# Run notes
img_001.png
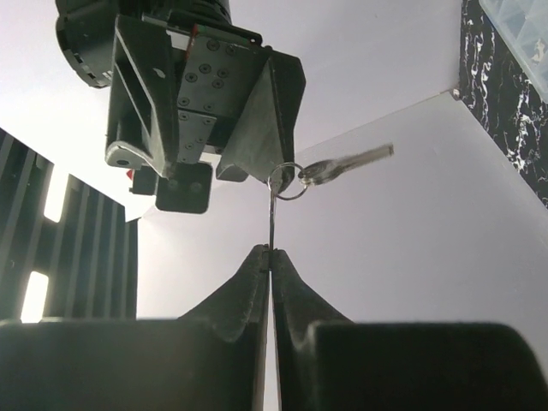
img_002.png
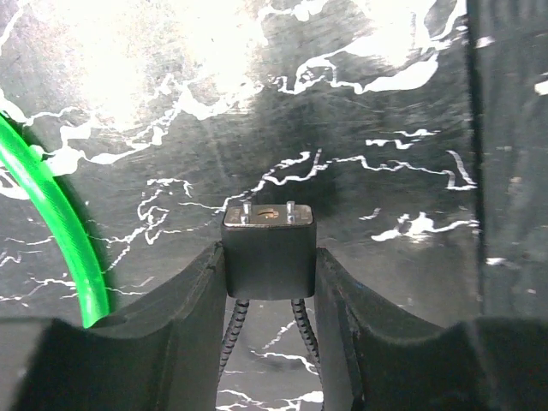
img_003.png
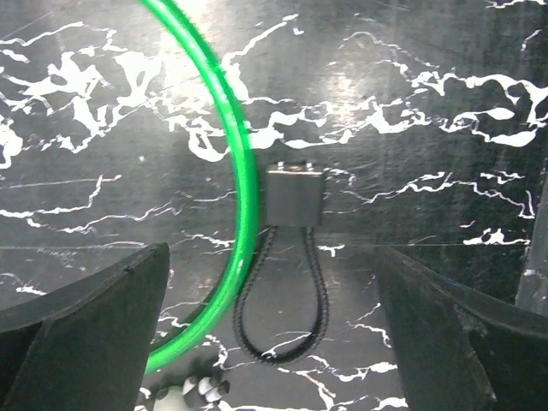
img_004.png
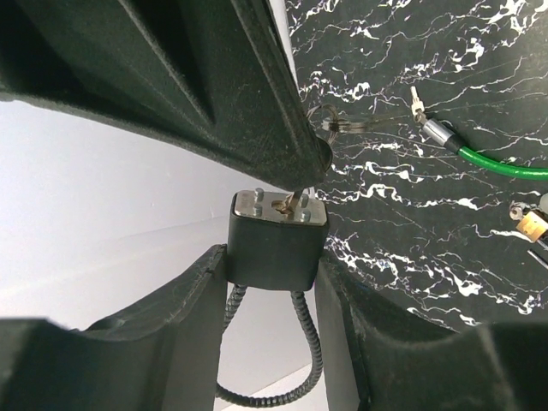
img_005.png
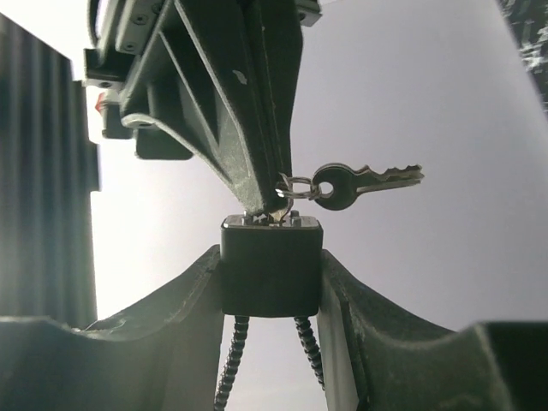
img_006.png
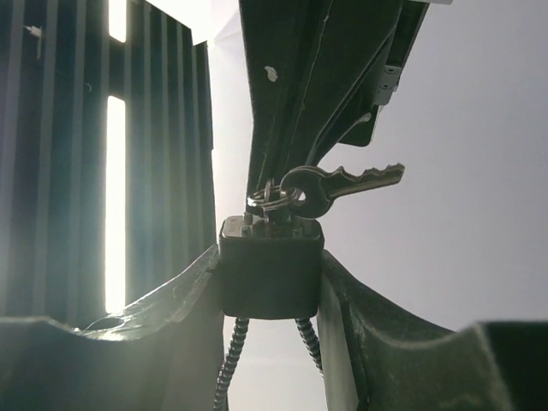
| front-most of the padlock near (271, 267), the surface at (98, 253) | the padlock near (271, 267) |
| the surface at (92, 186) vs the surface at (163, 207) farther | the surface at (163, 207) |
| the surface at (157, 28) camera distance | 259 cm |
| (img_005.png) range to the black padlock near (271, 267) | 12 cm |
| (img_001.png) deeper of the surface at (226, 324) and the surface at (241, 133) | the surface at (241, 133) |
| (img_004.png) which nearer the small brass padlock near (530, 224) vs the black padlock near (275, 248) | the black padlock |
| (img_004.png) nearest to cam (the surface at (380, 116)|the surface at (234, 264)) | the surface at (234, 264) |
